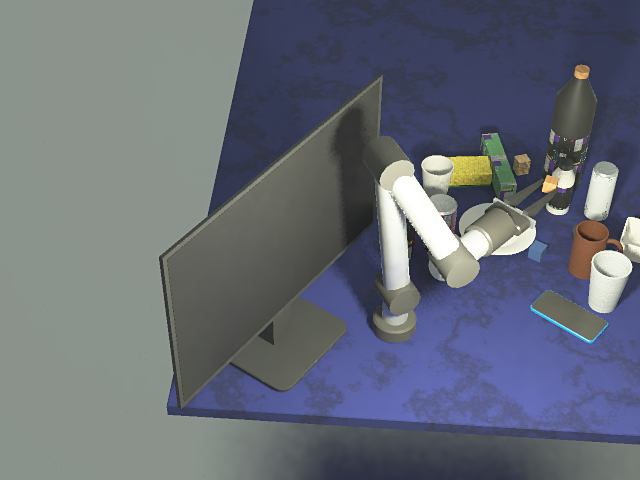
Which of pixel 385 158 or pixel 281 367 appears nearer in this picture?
pixel 385 158

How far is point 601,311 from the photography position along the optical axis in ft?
7.68

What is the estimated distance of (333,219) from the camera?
222.0 centimetres

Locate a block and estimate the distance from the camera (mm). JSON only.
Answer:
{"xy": [521, 164], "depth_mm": 2633}

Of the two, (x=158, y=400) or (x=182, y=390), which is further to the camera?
(x=158, y=400)

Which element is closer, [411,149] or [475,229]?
[475,229]

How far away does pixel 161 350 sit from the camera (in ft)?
11.49

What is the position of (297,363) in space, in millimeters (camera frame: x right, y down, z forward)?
(-44, 239, 2230)

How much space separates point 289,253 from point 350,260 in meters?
0.34

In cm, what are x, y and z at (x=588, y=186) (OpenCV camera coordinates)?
(61.2, -12.2, 262.9)

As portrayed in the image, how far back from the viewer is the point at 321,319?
2314 millimetres

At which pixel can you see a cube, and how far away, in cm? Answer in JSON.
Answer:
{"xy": [537, 251], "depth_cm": 243.4}

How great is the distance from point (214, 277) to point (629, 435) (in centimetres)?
82.7

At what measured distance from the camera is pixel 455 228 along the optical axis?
8.282ft

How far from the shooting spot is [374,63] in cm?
297.4

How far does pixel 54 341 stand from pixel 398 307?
1638 mm

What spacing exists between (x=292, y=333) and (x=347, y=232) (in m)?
0.23

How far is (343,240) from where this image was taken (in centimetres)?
229.9

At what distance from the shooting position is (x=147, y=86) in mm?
4478
